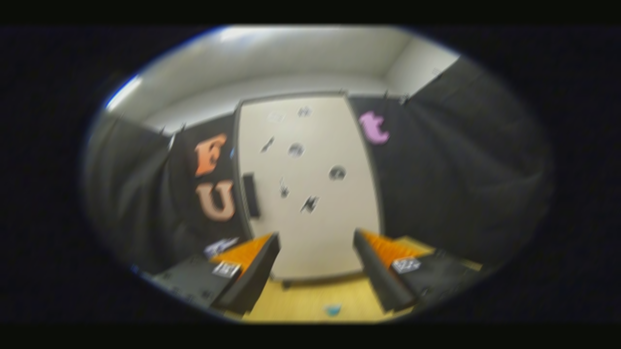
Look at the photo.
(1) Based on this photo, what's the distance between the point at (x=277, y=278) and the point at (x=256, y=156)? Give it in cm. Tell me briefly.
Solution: It's about 43.6 centimetres.
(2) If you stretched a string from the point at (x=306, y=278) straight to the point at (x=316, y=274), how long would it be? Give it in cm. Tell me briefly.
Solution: Somewhere around 3.6 centimetres.
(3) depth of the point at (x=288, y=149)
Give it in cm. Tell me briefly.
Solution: Around 44.4 centimetres.
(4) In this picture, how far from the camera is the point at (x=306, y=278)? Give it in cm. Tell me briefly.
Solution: It's 39.8 centimetres away.
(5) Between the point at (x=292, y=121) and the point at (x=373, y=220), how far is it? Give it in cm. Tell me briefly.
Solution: My estimate is 41.8 centimetres.
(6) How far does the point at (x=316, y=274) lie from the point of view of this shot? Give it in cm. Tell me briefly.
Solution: It's roughly 40.2 centimetres from the lens.
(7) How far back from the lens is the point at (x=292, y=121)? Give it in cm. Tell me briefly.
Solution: The point at (x=292, y=121) sits about 45.8 centimetres away.
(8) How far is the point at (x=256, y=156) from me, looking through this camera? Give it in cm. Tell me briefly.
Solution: Approximately 43.6 centimetres.
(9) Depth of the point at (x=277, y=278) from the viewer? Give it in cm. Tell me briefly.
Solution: 39.8 centimetres, roughly.
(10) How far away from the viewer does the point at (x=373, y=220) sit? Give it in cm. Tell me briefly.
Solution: Roughly 42.4 centimetres from the viewpoint.
